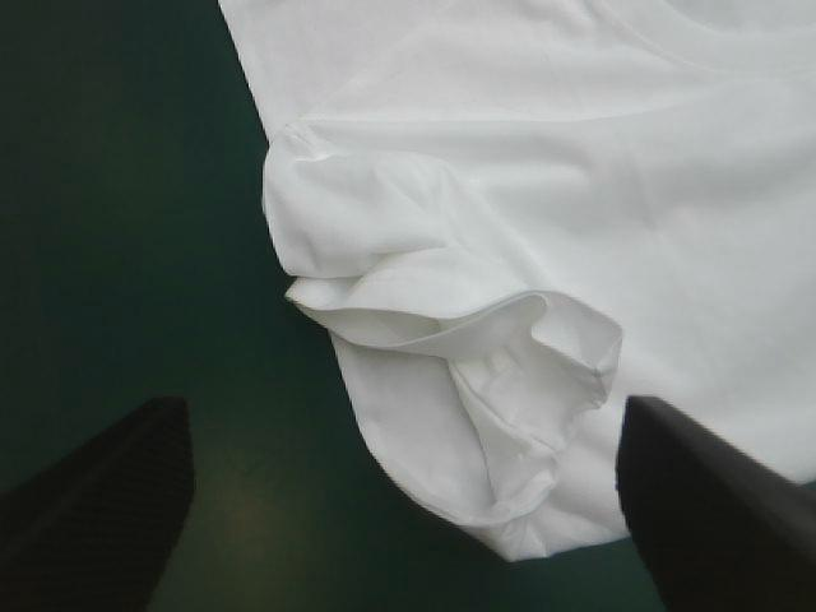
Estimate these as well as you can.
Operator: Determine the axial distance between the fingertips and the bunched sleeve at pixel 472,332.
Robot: About 0.141 m along the axis.
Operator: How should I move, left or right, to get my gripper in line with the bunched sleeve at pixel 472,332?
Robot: The bunched sleeve at pixel 472,332? right.
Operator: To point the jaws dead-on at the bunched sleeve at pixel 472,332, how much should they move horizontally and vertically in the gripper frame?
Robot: It's 0.029 m right and 0.046 m down in the gripper's frame.
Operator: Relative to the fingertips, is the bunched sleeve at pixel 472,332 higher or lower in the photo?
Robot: The bunched sleeve at pixel 472,332 is higher in the photo.
